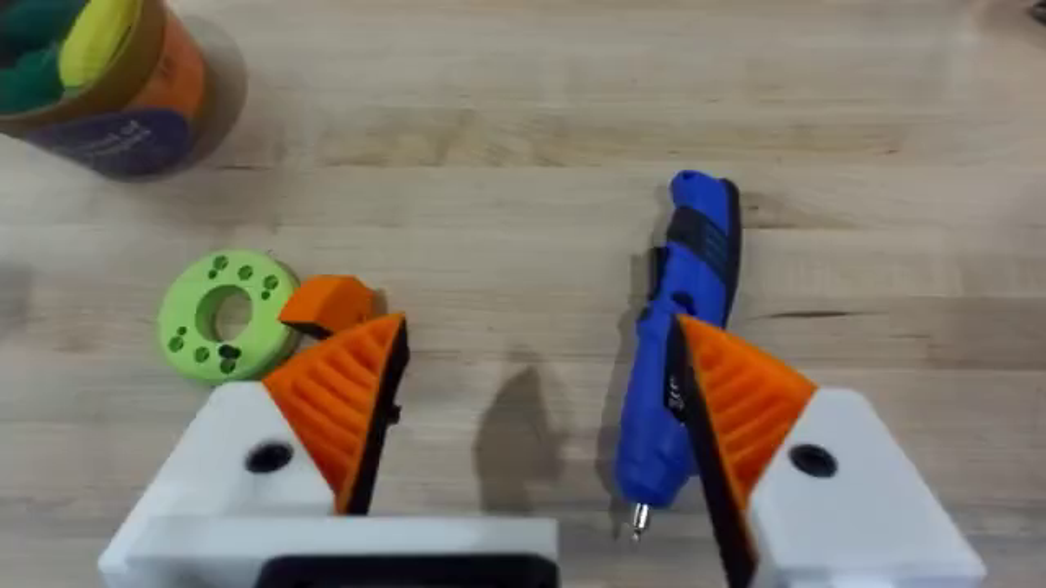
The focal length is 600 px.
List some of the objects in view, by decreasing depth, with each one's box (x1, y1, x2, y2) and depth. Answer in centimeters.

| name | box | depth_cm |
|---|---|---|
| green plastic ring | [159, 250, 299, 384] | 37.5 |
| dark green object | [0, 46, 64, 114] | 35.5 |
| blue electric screwdriver | [615, 170, 742, 541] | 35.4 |
| yellow object | [59, 0, 141, 90] | 34.9 |
| orange plastic block | [279, 274, 374, 340] | 31.8 |

